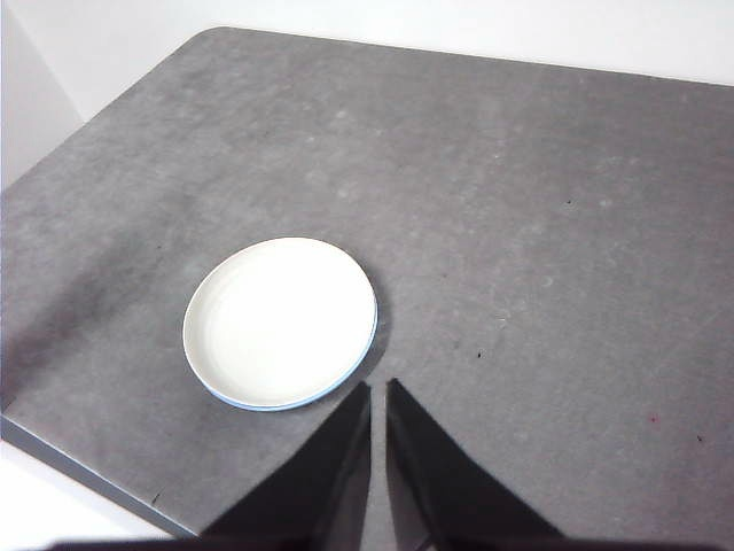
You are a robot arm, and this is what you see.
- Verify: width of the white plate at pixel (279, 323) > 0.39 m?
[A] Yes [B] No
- [B] No
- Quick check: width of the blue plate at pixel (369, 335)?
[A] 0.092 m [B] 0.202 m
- [B] 0.202 m
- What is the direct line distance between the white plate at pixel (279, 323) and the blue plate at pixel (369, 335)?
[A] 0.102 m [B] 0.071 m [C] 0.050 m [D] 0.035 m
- [A] 0.102 m
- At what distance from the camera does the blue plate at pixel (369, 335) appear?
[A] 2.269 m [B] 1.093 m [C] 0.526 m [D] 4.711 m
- [C] 0.526 m
